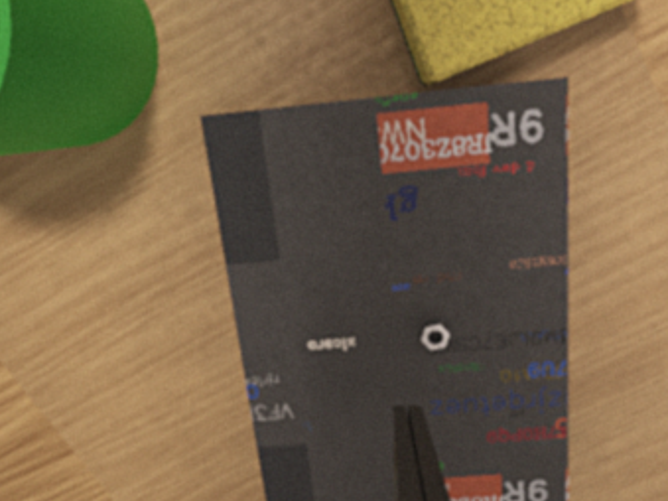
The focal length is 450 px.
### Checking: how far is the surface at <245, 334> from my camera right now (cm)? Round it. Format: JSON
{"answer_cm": 18}

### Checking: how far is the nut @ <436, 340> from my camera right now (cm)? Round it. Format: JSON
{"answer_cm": 18}

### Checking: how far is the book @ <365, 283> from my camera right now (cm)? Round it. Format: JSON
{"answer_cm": 17}

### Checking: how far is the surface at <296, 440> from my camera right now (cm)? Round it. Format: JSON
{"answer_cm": 20}

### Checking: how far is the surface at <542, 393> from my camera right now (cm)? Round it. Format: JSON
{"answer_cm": 18}

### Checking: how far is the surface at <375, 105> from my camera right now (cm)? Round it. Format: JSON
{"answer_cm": 15}

